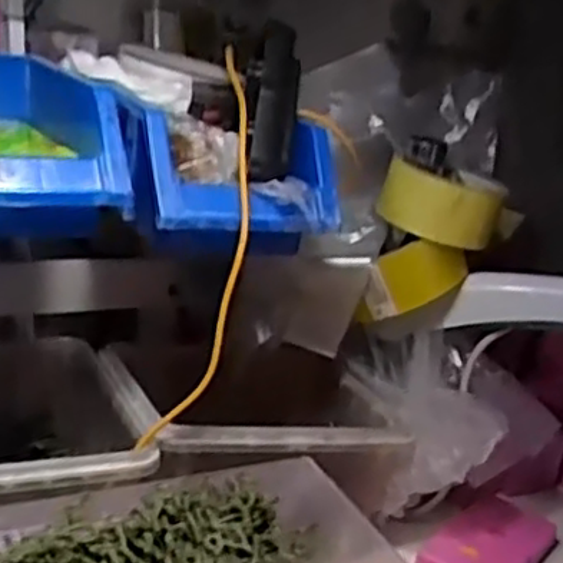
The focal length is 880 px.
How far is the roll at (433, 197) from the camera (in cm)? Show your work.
Endpoints: (382, 186), (497, 222)
Real size ≈ 9.0 cm
Size in pixels = √((497 - 382)² + (222 - 186)²) = 121 px
Distance from the camera = focal length · real size / size in pixels = 880 · 9.0 / 121 = 65.5 cm
